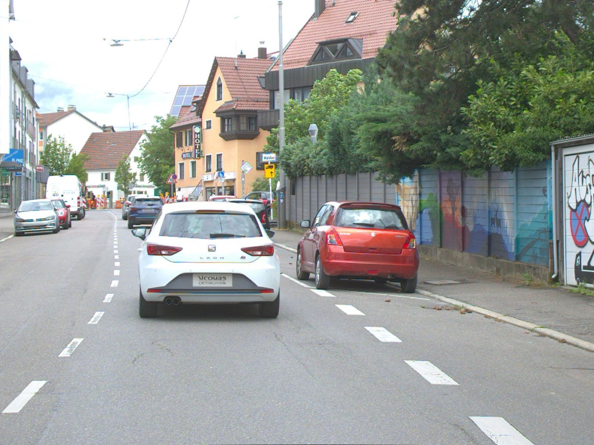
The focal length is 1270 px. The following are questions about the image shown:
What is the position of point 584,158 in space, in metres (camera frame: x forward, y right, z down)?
(20.36, 4.61, -1.03)

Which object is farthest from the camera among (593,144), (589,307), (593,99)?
(593,99)

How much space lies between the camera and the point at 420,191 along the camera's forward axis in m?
31.2

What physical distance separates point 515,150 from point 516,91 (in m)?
1.26

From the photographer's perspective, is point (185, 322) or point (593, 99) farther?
point (593, 99)

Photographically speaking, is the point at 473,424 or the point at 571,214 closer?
the point at 473,424

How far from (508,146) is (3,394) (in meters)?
13.5

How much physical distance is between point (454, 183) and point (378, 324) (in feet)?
42.7

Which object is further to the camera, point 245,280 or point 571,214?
point 571,214

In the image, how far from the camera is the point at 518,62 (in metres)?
23.0

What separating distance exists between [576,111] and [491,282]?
3719mm

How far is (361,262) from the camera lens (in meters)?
20.8

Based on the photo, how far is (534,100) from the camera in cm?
2233

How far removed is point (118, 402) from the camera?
9565mm

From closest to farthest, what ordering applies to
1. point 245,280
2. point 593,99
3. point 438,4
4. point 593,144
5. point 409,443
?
point 409,443 < point 245,280 < point 593,144 < point 593,99 < point 438,4

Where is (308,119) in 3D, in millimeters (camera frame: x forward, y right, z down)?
(56885, 500, -4590)

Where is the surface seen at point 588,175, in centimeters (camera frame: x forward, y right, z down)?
(2023, 465, -75)

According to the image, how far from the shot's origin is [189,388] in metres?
10.2

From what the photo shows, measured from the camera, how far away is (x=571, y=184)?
20751 millimetres

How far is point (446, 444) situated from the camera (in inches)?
319

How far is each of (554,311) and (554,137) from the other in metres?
4.49

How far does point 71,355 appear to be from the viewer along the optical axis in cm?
1224

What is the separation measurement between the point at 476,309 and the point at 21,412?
1018 cm
